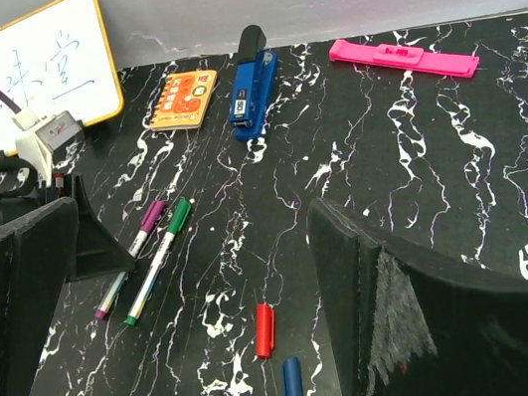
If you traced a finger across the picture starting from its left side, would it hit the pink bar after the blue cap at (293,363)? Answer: yes
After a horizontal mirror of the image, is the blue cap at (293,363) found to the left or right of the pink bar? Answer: right
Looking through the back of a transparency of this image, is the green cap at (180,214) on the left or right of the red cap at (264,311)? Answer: right
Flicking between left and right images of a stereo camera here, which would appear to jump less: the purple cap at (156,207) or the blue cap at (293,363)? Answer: the purple cap
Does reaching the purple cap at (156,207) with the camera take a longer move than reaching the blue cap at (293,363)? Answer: yes
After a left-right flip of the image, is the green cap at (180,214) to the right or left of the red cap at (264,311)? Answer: right
